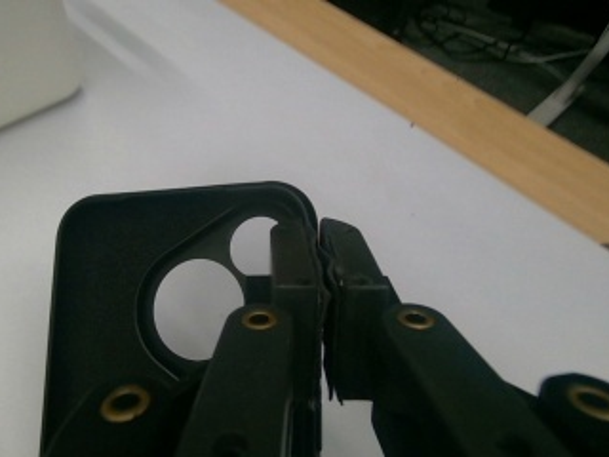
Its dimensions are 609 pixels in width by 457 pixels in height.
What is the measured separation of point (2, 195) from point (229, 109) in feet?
0.43

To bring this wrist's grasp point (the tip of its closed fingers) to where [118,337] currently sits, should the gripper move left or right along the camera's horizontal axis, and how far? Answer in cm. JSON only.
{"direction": "left", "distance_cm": 4.4}

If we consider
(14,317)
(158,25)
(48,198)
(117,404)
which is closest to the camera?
(117,404)

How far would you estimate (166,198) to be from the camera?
0.326 ft

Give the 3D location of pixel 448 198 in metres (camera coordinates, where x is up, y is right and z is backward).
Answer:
(0.017, 0.080, -0.238)

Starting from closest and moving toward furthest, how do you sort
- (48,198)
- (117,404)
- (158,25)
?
(117,404) < (48,198) < (158,25)

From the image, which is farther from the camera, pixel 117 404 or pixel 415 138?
pixel 415 138

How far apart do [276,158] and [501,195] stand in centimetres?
13.0

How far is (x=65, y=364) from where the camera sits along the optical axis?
0.09 m

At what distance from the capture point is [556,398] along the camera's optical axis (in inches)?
2.30

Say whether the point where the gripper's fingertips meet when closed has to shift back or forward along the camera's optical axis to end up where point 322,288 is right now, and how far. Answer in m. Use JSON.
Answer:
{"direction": "back", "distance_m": 0.031}

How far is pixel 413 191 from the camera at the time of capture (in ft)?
0.78

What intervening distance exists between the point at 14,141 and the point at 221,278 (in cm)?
14.2

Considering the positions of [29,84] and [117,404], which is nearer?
[117,404]

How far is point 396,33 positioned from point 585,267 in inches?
57.16

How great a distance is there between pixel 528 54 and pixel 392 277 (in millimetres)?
1765

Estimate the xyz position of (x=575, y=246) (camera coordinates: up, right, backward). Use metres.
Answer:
(-0.010, 0.145, -0.232)

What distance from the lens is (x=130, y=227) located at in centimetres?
9.8

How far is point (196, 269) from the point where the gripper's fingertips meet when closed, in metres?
0.09

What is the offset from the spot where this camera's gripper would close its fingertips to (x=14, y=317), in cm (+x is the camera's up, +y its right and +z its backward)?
(-3.1, -12.4, -5.3)

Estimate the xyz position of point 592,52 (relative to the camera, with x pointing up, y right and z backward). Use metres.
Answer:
(0.515, 0.839, -1.265)

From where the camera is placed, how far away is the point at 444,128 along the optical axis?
30.1 centimetres

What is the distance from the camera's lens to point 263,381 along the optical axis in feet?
0.18

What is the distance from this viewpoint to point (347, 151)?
0.25 meters

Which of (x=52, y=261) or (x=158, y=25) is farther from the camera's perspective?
(x=158, y=25)

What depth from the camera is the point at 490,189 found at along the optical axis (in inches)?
9.70

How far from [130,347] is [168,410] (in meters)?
0.05
